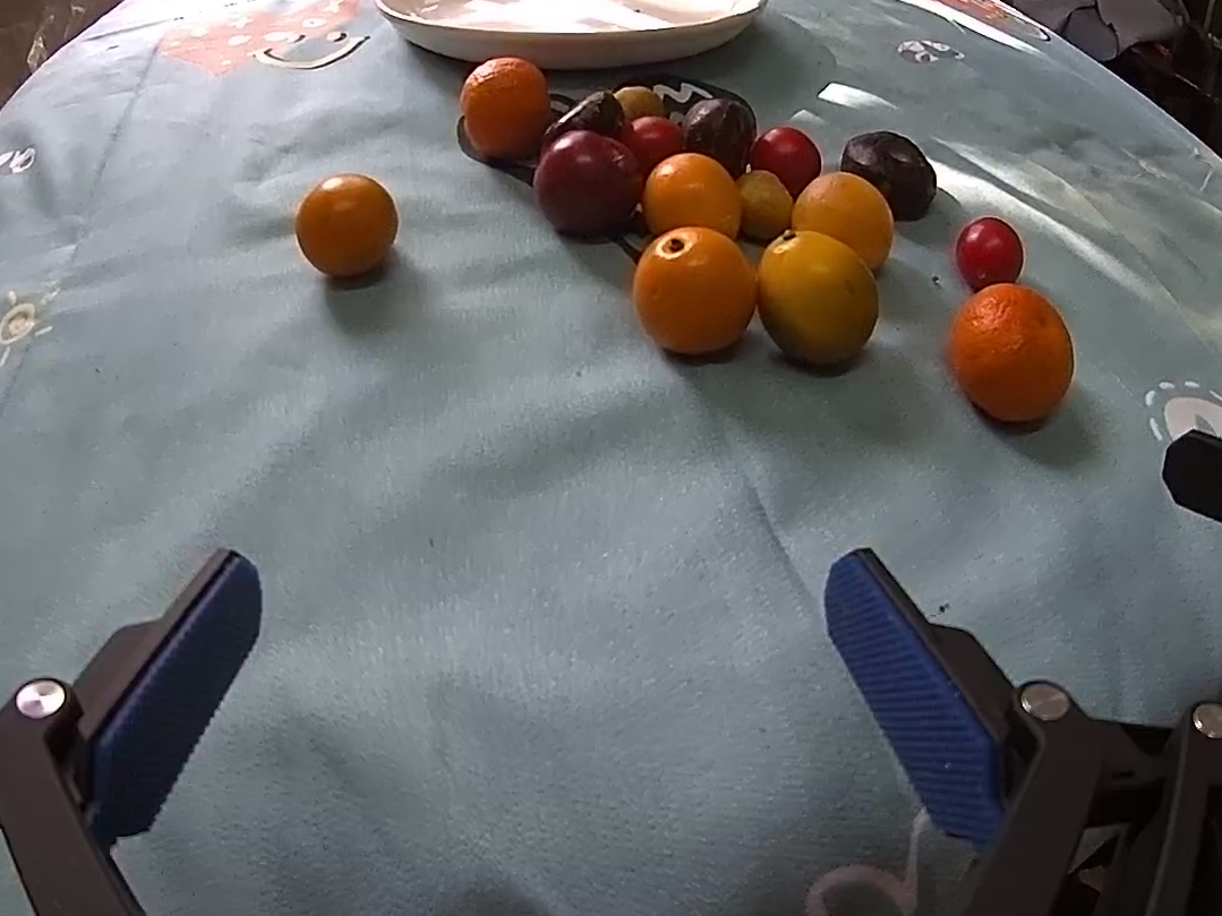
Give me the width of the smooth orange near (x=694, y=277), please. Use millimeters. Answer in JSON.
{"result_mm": 37}
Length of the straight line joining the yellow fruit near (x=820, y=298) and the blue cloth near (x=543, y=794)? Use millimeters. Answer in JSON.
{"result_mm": 150}
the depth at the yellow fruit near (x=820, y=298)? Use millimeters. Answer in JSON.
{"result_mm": 190}
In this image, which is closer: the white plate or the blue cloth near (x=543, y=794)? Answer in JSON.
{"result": "blue cloth"}
